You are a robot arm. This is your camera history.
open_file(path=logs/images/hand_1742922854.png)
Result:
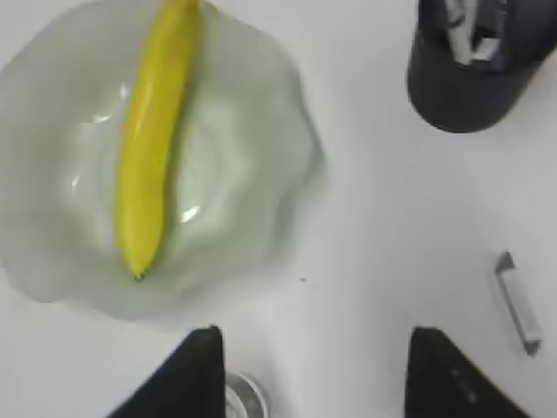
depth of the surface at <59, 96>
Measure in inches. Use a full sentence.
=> The distance between the lens and the surface at <59, 96> is 17.1 inches.
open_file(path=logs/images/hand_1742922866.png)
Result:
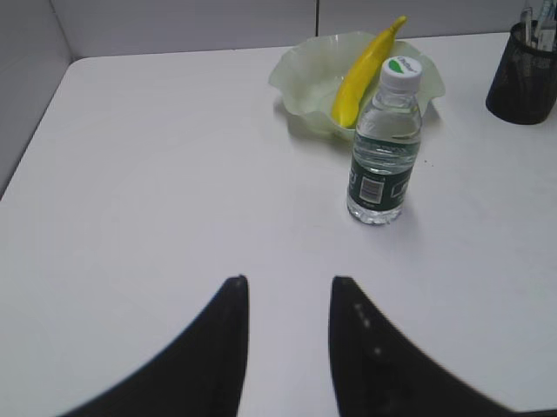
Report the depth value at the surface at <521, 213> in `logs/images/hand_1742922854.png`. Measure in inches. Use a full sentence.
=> The surface at <521, 213> in `logs/images/hand_1742922854.png` is at a depth of 16.2 inches.
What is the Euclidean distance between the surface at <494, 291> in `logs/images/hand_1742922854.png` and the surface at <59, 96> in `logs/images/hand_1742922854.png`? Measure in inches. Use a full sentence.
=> The vector from the surface at <494, 291> in `logs/images/hand_1742922854.png` to the surface at <59, 96> in `logs/images/hand_1742922854.png` has a length of 12.3 inches.
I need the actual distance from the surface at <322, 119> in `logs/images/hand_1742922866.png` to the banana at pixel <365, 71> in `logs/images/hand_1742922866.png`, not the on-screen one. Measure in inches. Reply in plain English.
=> Straight-line distance, the surface at <322, 119> in `logs/images/hand_1742922866.png` to the banana at pixel <365, 71> in `logs/images/hand_1742922866.png`: 4.6 inches.
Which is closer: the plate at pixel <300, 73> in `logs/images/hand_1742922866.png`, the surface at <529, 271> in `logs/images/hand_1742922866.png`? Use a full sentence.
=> Comparing the plate at pixel <300, 73> in `logs/images/hand_1742922866.png` and the surface at <529, 271> in `logs/images/hand_1742922866.png`, the smaller distance from the camera belongs to the surface at <529, 271> in `logs/images/hand_1742922866.png`.
